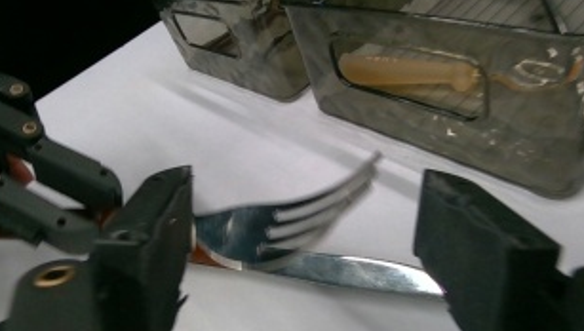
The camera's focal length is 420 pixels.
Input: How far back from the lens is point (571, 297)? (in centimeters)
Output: Along the camera's viewing axis, point (571, 297) is 6 centimeters out.
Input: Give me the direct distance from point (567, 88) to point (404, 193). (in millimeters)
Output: The estimated distance from point (404, 193) to point (567, 88) is 82 millimeters.
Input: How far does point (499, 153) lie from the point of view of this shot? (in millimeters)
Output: In camera coordinates, point (499, 153) has a depth of 181 millimeters.
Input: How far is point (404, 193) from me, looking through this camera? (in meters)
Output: Point (404, 193) lies at roughly 0.20 meters from the camera.
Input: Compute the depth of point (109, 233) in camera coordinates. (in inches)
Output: The distance between the lens and point (109, 233) is 3 inches.
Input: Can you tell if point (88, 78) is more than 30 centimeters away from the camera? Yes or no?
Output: yes
